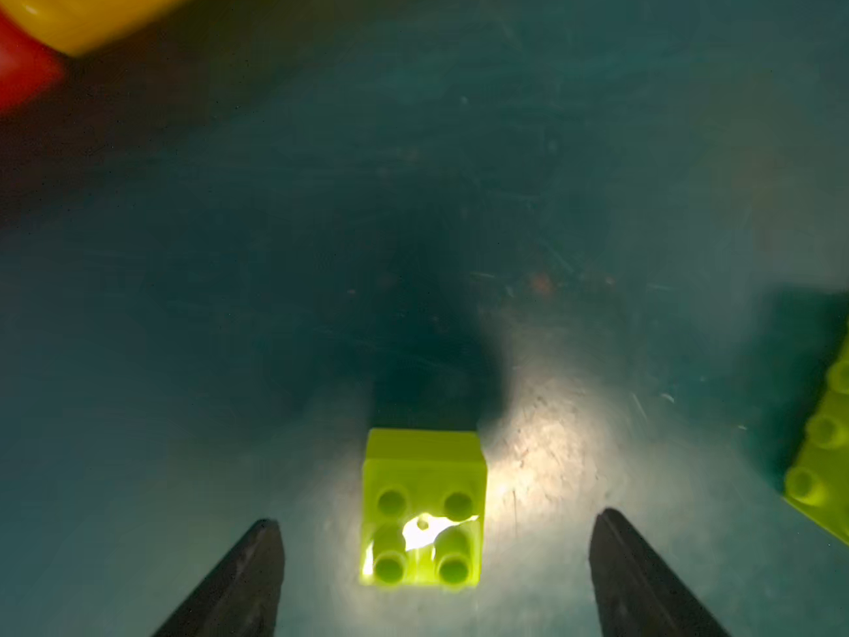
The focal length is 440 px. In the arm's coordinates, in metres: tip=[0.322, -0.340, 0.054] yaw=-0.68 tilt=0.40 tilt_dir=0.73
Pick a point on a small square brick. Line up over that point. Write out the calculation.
Small square brick: at (423, 463)
Going straight down, the gripper lands at: (431, 485)
Error right in the image ~ -0.001 m
Error up in the image ~ 0.004 m
Image right, in the arm's axes = (cos(yaw), sin(yaw)) = (cos(-0.68), sin(-0.68)) = (0.778, -0.629)
Image up, in the arm's axes = (-sin(yaw), cos(yaw)) = (0.629, 0.778)
Move = error right * image right + error up * image up = -0.001 * (0.778, -0.629) + 0.004 * (0.629, 0.778) = (0.002, 0.004) m
Goal = tip + move = (0.322, -0.340) + (0.002, 0.004) = (0.324, -0.336) m
Length of the move = sqrt(0.002**2 + 0.004**2) = 0.004 m
Lined up to begin with (within 0.02 m)? 0.004 < 0.02, so yes
